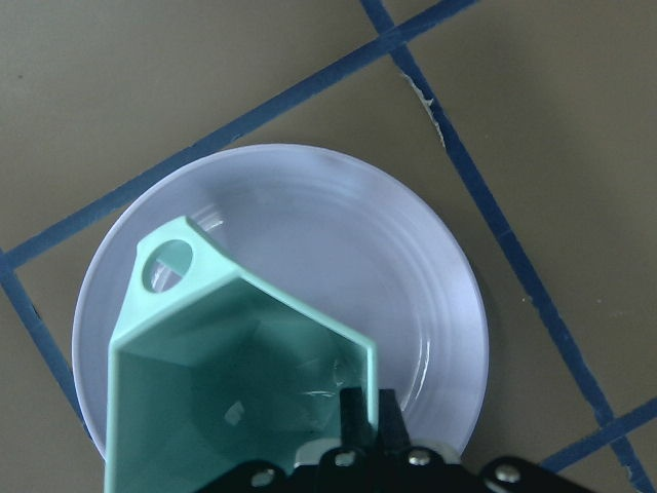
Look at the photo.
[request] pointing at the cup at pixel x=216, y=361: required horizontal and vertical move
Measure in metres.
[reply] left 0.065; up 0.000
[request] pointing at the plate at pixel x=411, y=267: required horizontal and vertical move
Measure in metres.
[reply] right 0.028; up 0.038
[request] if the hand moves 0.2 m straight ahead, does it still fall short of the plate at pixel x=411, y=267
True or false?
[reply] False
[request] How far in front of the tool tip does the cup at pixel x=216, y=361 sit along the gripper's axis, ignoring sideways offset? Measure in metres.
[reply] 0.056
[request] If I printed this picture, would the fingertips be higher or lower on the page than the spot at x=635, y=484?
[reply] Higher
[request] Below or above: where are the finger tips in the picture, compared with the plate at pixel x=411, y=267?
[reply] Below
